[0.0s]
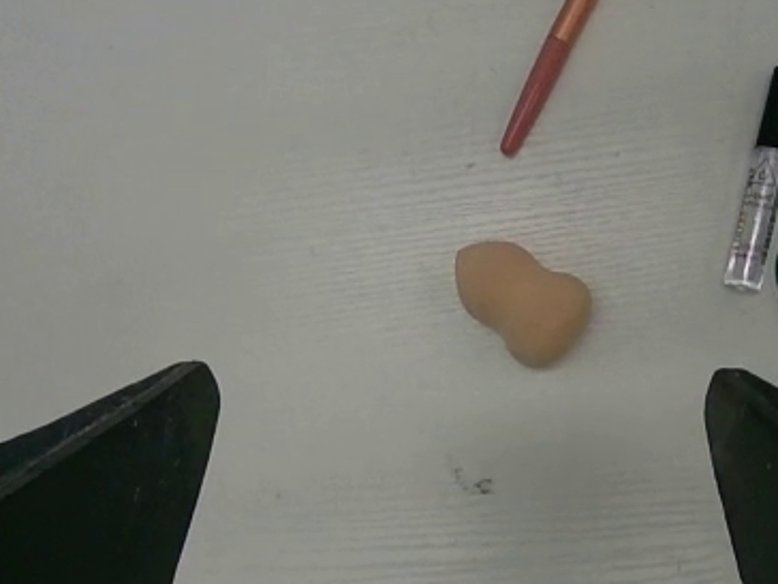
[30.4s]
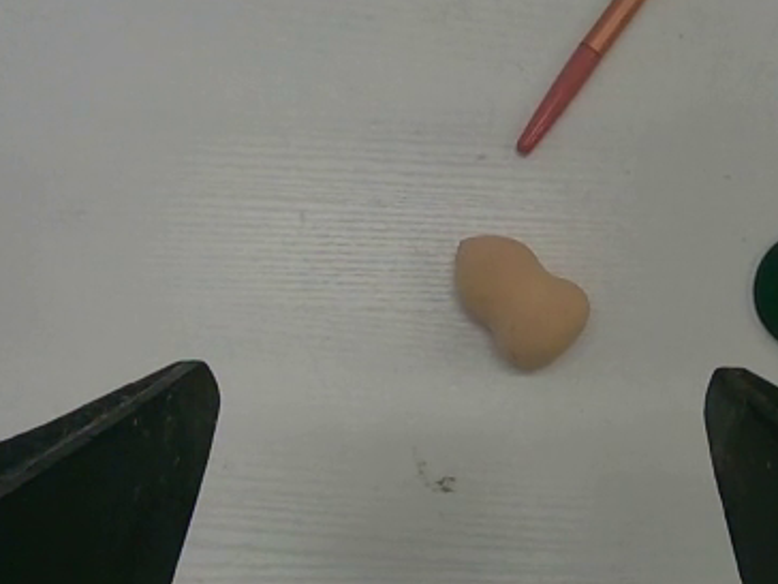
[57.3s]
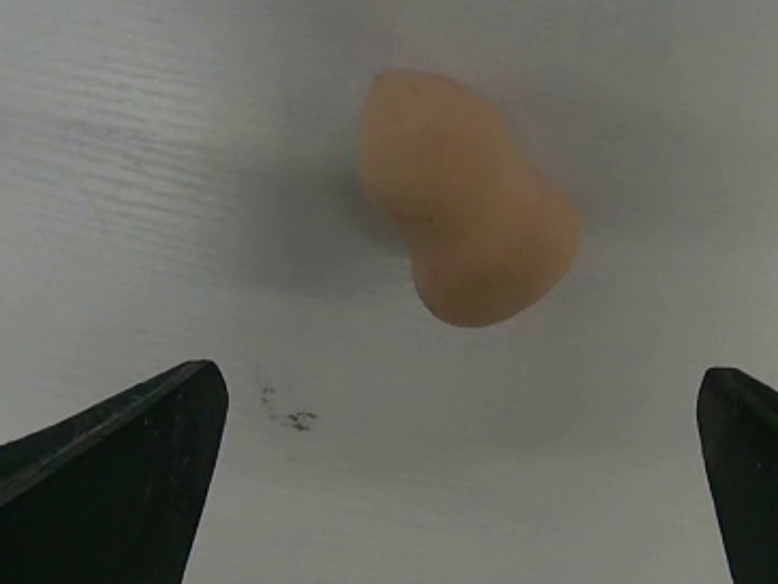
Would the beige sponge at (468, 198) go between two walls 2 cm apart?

no

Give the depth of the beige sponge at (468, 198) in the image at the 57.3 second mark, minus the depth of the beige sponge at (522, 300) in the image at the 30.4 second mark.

-13.8 cm

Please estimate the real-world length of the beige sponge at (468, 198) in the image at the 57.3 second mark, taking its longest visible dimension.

about 5.5 cm

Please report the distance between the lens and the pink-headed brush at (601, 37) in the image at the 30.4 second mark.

about 33.6 cm

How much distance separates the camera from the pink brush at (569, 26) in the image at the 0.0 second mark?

about 33.6 cm

